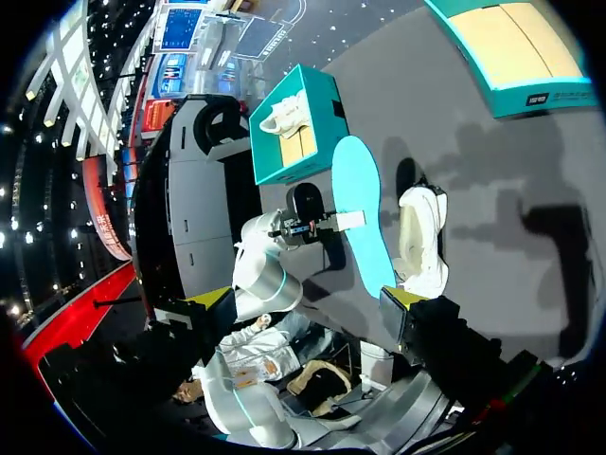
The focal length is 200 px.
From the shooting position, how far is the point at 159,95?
4.225 meters

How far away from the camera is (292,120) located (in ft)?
2.031

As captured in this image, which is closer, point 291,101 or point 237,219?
point 291,101

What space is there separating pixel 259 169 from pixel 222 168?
2070 mm

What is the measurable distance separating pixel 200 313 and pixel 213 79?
617.1 centimetres

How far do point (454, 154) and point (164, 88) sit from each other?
727.8 cm

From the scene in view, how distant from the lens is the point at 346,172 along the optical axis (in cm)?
30.5

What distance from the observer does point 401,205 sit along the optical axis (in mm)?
336

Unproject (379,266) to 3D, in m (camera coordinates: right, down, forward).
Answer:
(0.109, 0.074, 0.284)

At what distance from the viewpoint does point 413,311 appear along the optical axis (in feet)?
0.221

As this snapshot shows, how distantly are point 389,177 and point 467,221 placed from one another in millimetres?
223

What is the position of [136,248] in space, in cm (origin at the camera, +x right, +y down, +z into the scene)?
(-209.1, 37.6, 178.6)

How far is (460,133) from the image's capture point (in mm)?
302

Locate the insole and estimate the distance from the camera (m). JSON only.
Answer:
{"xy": [358, 180], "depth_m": 0.289}

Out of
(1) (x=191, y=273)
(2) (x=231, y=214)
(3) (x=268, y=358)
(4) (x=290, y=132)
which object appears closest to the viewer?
(4) (x=290, y=132)

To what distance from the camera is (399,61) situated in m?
0.357

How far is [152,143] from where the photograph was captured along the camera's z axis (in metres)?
1.921

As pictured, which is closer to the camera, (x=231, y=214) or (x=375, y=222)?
(x=375, y=222)
